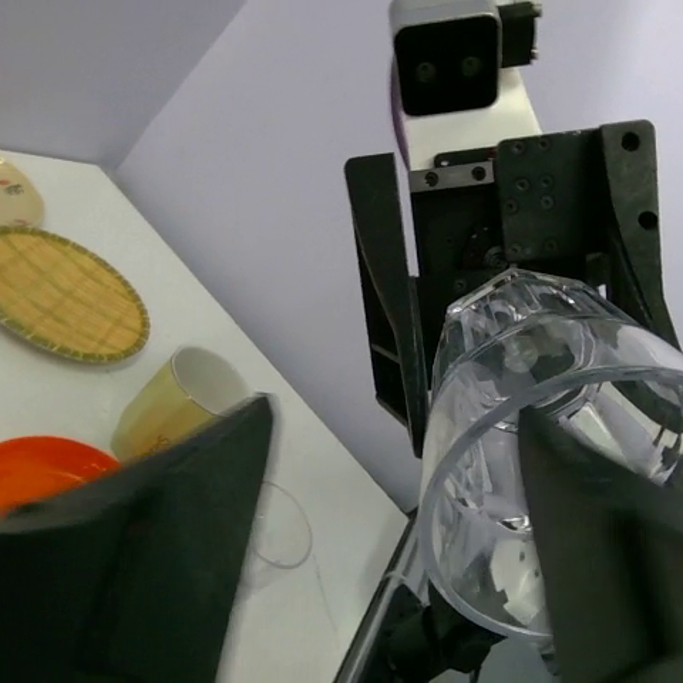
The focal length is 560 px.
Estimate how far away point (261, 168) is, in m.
0.816
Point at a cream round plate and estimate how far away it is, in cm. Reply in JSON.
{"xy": [0, 198], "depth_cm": 60.4}
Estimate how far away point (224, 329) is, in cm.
78.4
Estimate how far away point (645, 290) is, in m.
0.187
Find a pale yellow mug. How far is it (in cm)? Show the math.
Position in the image: (197, 387)
Opposite edges: (111, 446), (228, 363)
Apparent size = sqrt((228 - 111)^2 + (446 - 363)^2) = 143 px
Actual size: about 12.5 cm
Distance = focal length * actual size / apparent size = 560 * 12.5 / 143 = 49.0 cm
